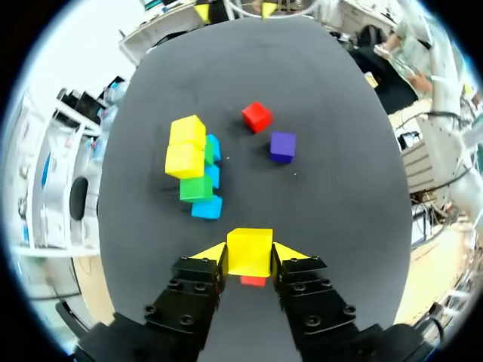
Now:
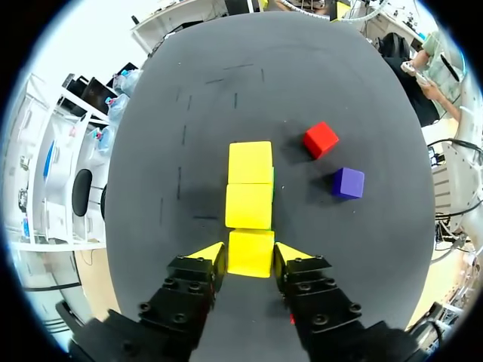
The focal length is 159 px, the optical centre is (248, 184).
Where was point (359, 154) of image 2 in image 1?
[300, 124]
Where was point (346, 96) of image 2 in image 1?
[291, 80]
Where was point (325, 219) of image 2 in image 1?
[266, 181]
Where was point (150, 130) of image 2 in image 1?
[134, 128]
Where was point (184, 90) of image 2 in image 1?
[159, 94]
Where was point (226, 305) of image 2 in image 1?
hidden
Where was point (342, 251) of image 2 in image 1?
[287, 212]
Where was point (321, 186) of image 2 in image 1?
[262, 154]
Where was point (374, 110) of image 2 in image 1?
[321, 87]
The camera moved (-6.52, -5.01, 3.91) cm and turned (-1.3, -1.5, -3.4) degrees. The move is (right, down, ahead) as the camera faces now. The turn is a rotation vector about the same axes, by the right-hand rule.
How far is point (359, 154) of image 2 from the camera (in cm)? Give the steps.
In image 1: (300, 124)
Lens distortion: too large to triangulate
Estimated depth ≈ 18.3 cm
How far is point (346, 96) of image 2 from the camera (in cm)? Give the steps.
In image 1: (291, 80)
Lens distortion: too large to triangulate
Estimated depth ≈ 20.0 cm
